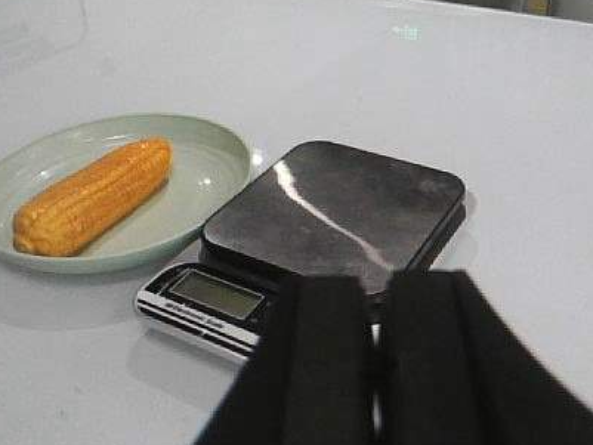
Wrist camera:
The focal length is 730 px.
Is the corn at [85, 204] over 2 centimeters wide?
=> Yes
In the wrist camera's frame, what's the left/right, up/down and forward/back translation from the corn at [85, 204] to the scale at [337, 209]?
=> 16.8 centimeters right / 0.2 centimeters down / 1.1 centimeters back
